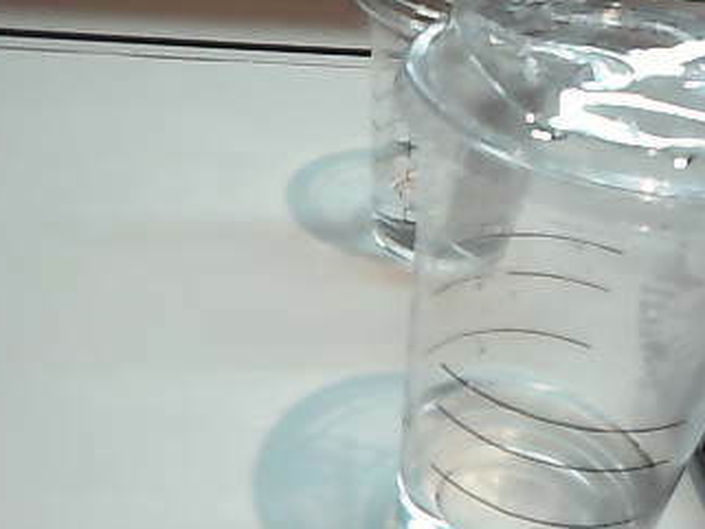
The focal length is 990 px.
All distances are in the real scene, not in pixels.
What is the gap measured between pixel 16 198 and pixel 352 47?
25.2 centimetres

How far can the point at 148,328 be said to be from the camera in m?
0.359

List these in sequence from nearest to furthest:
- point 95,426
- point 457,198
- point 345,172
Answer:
1. point 457,198
2. point 95,426
3. point 345,172

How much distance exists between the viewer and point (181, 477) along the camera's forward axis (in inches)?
11.86

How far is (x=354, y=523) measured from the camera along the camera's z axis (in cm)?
29.3

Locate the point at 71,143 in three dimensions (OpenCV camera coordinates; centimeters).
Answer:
(-13.3, -5.7, 46.8)

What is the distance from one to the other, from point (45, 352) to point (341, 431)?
4.19 inches

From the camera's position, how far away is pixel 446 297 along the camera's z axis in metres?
0.214

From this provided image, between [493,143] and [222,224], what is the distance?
9.89 inches

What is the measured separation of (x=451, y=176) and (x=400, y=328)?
18.3cm

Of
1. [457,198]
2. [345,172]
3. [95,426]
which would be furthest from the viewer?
[345,172]

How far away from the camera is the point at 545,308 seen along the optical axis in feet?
0.649

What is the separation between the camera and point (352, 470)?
310 millimetres

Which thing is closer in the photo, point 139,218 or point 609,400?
point 609,400

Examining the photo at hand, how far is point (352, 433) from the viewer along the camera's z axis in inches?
12.75

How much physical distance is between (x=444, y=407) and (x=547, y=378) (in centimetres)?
2.9

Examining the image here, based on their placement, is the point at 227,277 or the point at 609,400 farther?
the point at 227,277

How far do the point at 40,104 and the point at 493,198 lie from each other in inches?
14.43

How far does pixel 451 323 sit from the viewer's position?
0.710ft

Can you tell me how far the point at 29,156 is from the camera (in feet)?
1.489

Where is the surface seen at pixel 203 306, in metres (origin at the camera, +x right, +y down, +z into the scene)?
(-0.056, 0.016, 0.371)

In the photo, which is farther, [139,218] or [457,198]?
[139,218]

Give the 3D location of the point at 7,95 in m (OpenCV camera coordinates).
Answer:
(-0.176, -0.086, 0.505)
